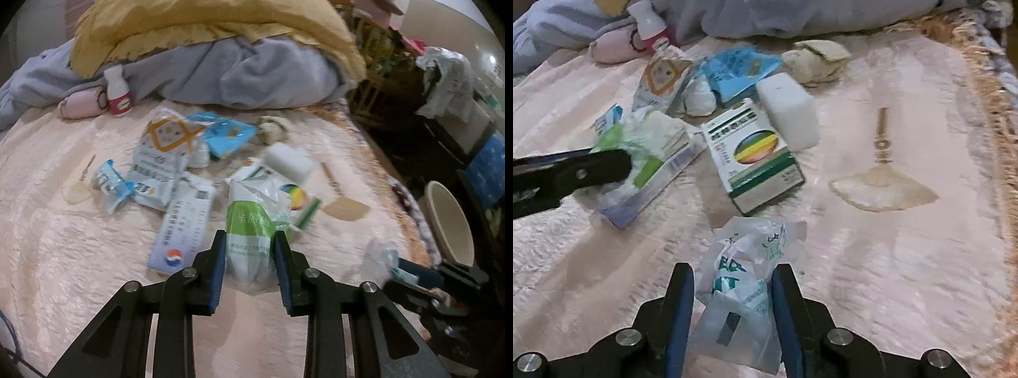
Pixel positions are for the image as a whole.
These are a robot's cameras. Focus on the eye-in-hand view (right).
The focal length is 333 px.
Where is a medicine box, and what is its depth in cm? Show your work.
Location: (755, 152)
Edge pixels: (718, 173), (781, 136)
Size in pixels = sqrt((781 - 718)**2 + (173 - 136)**2) = 73 px
True size ~ 5.0 cm
Distance = focal length * true size / size in pixels = 333 * 5.0 / 73 = 22.8 cm
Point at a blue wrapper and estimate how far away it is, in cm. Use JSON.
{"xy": [733, 66], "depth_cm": 35.4}
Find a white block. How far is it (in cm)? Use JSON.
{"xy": [787, 110], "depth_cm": 22.6}
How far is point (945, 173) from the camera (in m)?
0.179
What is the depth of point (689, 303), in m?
0.103
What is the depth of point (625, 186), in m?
0.191
